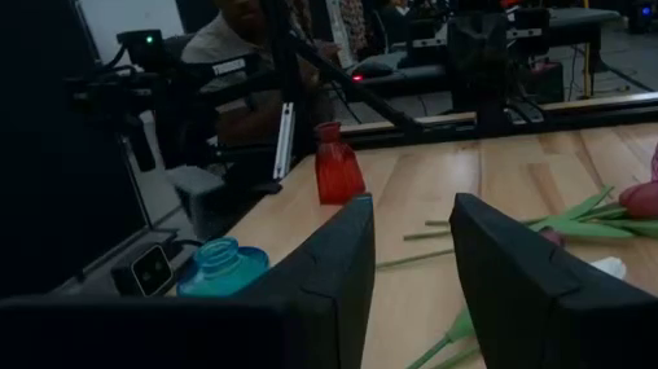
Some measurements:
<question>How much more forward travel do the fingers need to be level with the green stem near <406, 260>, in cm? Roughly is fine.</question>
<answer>Approximately 26 cm.</answer>
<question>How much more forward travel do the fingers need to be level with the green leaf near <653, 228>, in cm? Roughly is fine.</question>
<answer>Approximately 24 cm.</answer>
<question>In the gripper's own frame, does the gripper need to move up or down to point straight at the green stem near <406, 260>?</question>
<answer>In the tool frame, the vertical direction toward the green stem near <406, 260> is down.</answer>
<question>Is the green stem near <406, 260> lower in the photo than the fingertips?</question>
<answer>Yes.</answer>
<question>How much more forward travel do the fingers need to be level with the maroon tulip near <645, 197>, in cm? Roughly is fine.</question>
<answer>Approximately 25 cm.</answer>
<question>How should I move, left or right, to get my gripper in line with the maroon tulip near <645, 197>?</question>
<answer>Looks like right.</answer>
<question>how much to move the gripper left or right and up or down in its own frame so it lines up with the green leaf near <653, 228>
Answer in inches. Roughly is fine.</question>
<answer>To line the gripper up with the green leaf near <653, 228> in its own frame, it should move 10 in to the right and 6 in down.</answer>
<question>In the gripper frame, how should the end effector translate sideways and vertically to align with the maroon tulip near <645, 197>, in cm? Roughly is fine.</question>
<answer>You'd move 24 cm to the right and 14 cm down.</answer>
